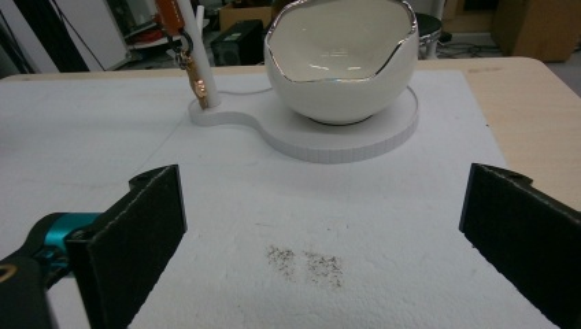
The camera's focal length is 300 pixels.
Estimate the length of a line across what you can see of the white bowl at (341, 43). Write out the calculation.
Physical size ≈ 12.5 cm
Opposite edges: (265, 62), (415, 62)
Apparent size = 415 − 265 = 150 px
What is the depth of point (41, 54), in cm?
140.4
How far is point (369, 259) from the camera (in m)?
0.187
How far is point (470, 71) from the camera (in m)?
0.391
